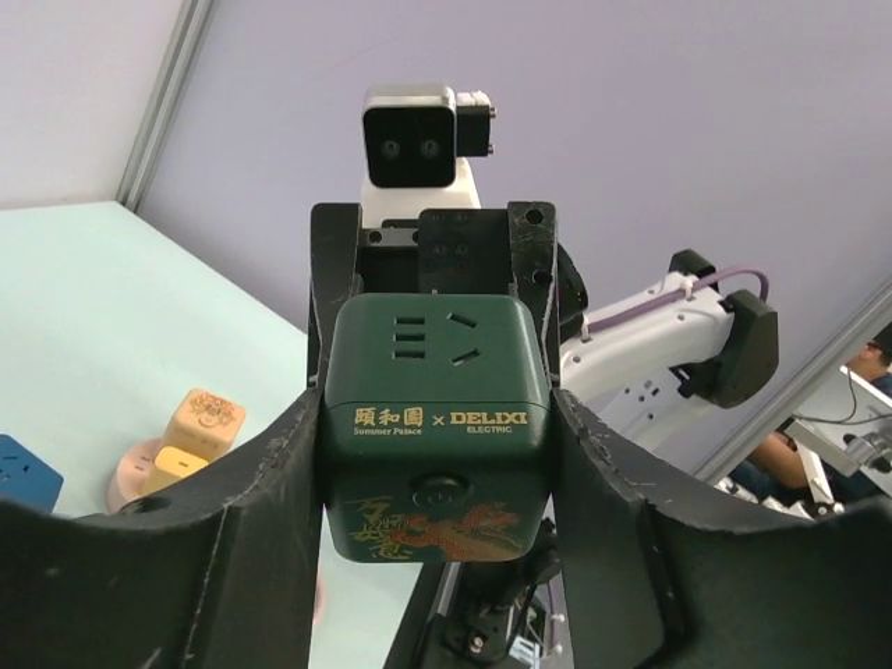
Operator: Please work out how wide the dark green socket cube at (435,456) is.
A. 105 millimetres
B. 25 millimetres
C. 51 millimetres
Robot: C. 51 millimetres
